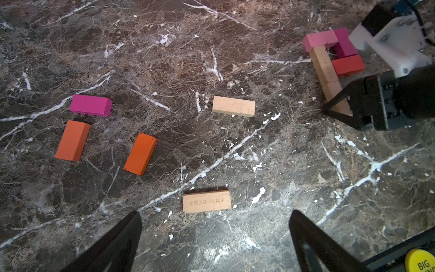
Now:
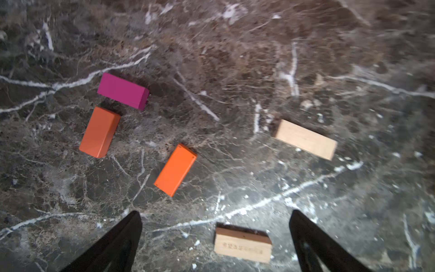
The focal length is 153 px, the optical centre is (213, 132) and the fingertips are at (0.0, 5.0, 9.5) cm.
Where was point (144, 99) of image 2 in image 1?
[108, 107]
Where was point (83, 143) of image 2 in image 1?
[57, 153]
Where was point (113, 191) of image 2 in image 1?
[88, 189]
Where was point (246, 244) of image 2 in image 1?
[208, 196]
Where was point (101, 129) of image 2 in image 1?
[73, 137]
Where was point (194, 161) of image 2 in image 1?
[155, 144]
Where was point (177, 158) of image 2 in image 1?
[140, 143]
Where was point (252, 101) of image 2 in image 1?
[192, 91]
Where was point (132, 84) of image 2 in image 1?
[97, 97]
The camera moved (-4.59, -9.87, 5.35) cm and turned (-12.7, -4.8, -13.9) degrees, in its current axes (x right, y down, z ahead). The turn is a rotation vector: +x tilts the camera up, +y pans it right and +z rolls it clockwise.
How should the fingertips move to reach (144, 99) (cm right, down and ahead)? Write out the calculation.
Match in image 1: (108, 107)
Lens distortion: small
Without the rotation = (108, 107) rotated by (12.7, 4.8, 13.9) degrees = (132, 48)
Disparity in y = 48 - 99 = -51 px
Pixels from centre = 48 - 132 = -84 px
Depth = (focal length * move down - pixels from centre * move ahead) / disparity = (153 * (-9.87) - (-84) * 5.35) / (-51) = (-1510.11 - (-449.4)) / (-51) = -1060.71 / (-51) = 20.8 cm
Right of the camera ~ -9.5 cm
Down from the camera ~ -4.1 cm
Offset = (right, down, depth) - fingertips = (-9.5, -4.1, 20.8) - (0.0, 5.0, 9.5) = (-9.5, -9.1, 11.3) cm
Would the fingertips close on that exact spot? no
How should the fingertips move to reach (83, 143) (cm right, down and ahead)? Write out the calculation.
Match in image 1: (57, 153)
Lens distortion: small
Without the rotation = (57, 153) rotated by (12.7, 4.8, 13.9) degrees = (82, 84)
Disparity in y = 84 - 143 = -59 px
Pixels from centre = 84 - 132 = -48 px
Depth = (focal length * move down - pixels from centre * move ahead) / disparity = (153 * (-9.87) - (-48) * 5.35) / (-59) = (-1510.11 - (-256.8)) / (-59) = -1253.31 / (-59) = 21.2 cm
Right of the camera ~ -18.2 cm
Down from the camera ~ 1.5 cm
Offset = (right, down, depth) - fingertips = (-18.2, 1.5, 21.2) - (0.0, 5.0, 9.5) = (-18.2, -3.5, 11.7) cm
Would the fingertips close on that exact spot? no
